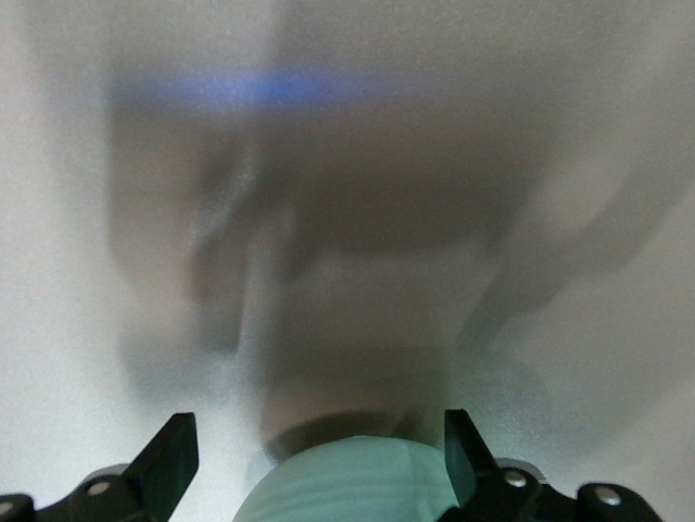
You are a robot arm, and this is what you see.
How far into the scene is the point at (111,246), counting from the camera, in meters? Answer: Around 0.125 m.
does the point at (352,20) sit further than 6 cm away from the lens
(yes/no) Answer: Yes.
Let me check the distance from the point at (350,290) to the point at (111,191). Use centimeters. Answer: That's roughly 7.6 cm.
